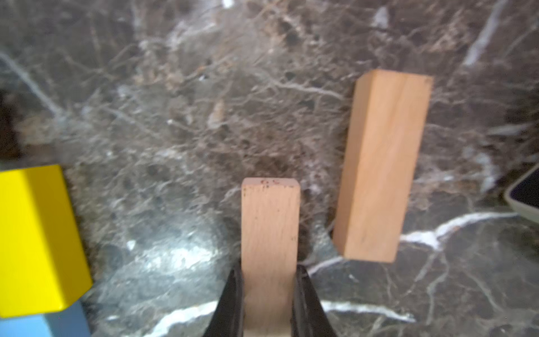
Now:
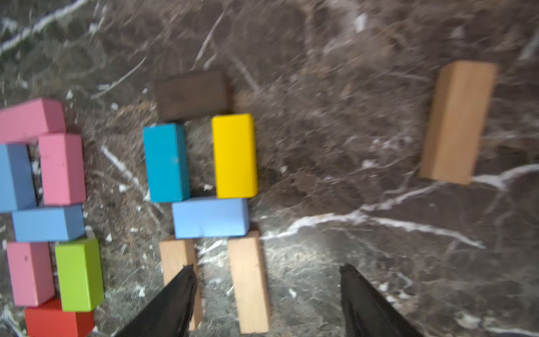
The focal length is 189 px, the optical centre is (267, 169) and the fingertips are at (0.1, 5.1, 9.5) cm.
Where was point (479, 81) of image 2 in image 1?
[408, 103]
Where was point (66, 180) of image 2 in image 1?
out of view
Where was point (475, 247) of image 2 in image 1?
[404, 321]
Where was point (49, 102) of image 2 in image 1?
out of view
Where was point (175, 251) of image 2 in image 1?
out of view
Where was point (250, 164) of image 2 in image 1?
[48, 259]
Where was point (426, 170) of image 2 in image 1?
[339, 237]
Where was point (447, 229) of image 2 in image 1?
[371, 303]
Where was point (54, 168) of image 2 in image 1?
out of view
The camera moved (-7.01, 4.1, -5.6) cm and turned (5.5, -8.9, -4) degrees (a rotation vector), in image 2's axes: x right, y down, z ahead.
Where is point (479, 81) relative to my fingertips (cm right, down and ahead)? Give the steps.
Same point in image 1: (408, 103)
Lens distortion: small
Corrected for the turn = (408, 103) rotated by (-5.5, 8.9, 4) degrees = (459, 127)
Disparity in y = 127 − 81 = 46 px
Pixels from centre = 127 − 169 = -42 px
Depth = (focal length × move down − pixels from centre × move ahead) ÷ disparity = (189 × 4.1 − (-42) × (-5.6)) ÷ 46 = (774.9 − 235.2) ÷ 46 = 539.7 ÷ 46 = 11.7 cm
Right of the camera ≈ 13.2 cm
Down from the camera ≈ -5.1 cm
From the fingertips = (right, down, depth) − fingertips = (13.2, -5.1, 11.7) − (0.1, 5.1, 9.5) = (13.1, -10.2, 2.2) cm
Would the fingertips close on that exact spot? no
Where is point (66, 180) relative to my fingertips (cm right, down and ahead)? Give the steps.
Same point in image 1: out of view, so can't triangulate
Depth ≈ 17.1 cm
Right of the camera = (x − centre x) × depth ÷ focal length = (66 − 267) × 17.1 ÷ 189 = -18.2 cm
Down from the camera = (y − centre y) × depth ÷ focal length = (180 − 169) × 17.1 ÷ 189 = 1.0 cm
From the fingertips = (right, down, depth) − fingertips = (-18.2, 1.0, 17.1) − (0.1, 5.1, 9.5) = (-18.3, -4.1, 7.6) cm
Would the fingertips close on that exact spot? no
